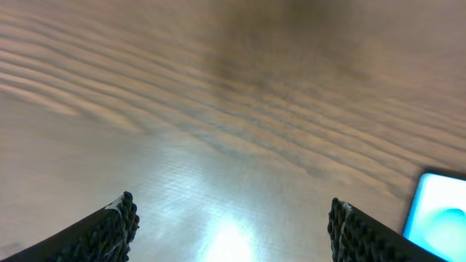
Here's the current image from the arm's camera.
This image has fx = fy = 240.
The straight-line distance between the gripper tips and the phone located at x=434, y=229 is 23.6 centimetres.
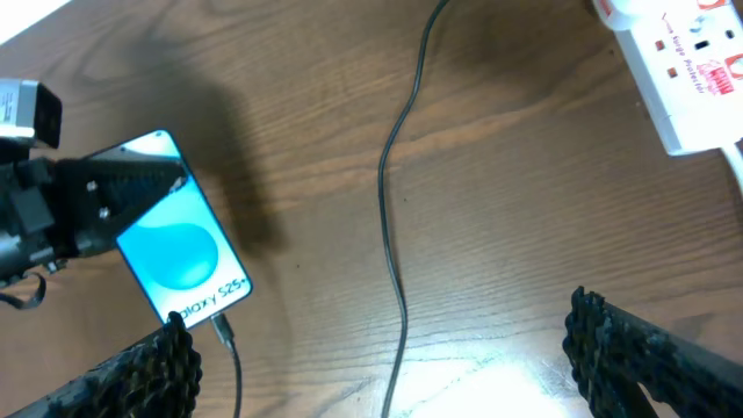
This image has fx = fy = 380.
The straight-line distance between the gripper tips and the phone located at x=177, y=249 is 25.7 centimetres.
